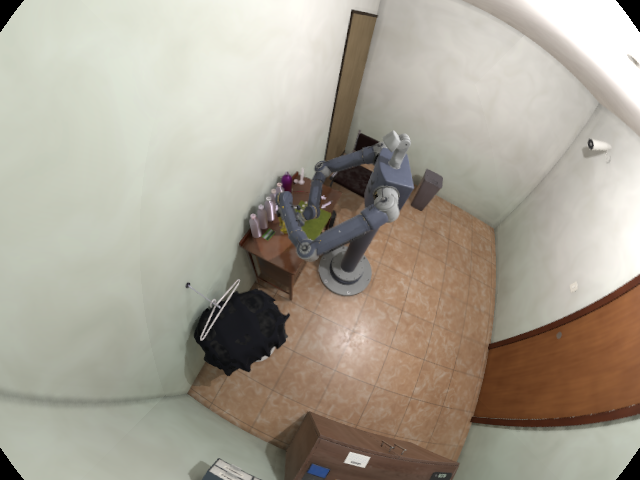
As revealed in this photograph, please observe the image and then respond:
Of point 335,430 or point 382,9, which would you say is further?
point 382,9

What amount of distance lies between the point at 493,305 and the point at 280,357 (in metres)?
2.60

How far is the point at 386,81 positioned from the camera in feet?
7.19

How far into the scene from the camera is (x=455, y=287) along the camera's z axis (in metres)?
2.34

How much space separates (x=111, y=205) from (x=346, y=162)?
130.8 cm

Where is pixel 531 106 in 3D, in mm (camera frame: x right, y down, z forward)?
(2357, -1488, 1459)

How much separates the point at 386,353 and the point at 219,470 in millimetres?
1716

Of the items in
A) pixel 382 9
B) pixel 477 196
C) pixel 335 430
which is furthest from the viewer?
pixel 477 196

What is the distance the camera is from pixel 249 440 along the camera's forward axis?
4.046ft

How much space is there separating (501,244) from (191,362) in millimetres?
3929

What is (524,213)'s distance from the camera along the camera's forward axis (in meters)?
2.24

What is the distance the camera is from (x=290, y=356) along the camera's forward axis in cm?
180.1

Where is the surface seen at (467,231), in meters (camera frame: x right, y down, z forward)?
(2.118, -0.122, 2.831)

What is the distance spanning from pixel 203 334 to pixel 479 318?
9.130 ft

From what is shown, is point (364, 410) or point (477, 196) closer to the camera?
point (364, 410)

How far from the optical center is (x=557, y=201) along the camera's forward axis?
5.246 ft

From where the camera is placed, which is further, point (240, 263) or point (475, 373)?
point (475, 373)

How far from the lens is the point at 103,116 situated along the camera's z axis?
33.6 centimetres

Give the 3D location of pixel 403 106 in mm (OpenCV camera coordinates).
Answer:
(1019, -1630, 2352)

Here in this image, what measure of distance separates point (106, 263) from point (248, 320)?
0.84 meters

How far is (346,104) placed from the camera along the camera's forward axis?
224.5 centimetres

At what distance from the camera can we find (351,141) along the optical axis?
3.10 meters

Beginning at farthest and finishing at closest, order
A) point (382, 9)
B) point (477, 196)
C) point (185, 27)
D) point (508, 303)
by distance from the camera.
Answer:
1. point (477, 196)
2. point (508, 303)
3. point (382, 9)
4. point (185, 27)
